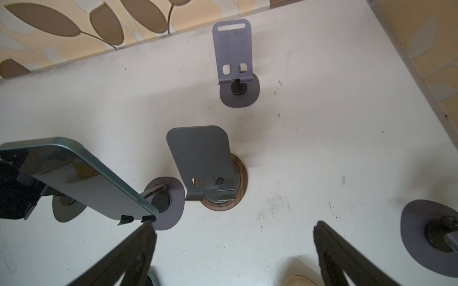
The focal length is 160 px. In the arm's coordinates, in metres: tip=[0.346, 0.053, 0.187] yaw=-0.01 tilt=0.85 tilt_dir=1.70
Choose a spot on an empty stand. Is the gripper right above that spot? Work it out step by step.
Empty stand: pixel (200, 158)
Going straight down, the gripper lands at: (249, 218)
Gap right in the image ≈ -0.048 m
Gap up in the image ≈ 0.062 m
Image right, in the arm's axes = (cos(yaw), sin(yaw)) = (cos(-0.01), sin(-0.01)) = (1.000, -0.010)
Image up, in the arm's axes = (-sin(yaw), cos(yaw)) = (0.010, 1.000)
Move = gap right × image right + gap up × image up = -0.048 × (1.000, -0.010) + 0.062 × (0.010, 1.000) = (-0.047, 0.062) m
Goal = tip + move = (0.346, 0.053) + (-0.047, 0.062) = (0.299, 0.115) m
Distance to move = √((-0.047)² + 0.062²) = 0.078 m
Lined up (within 0.02 m)? 0.078 ≥ 0.02, so no
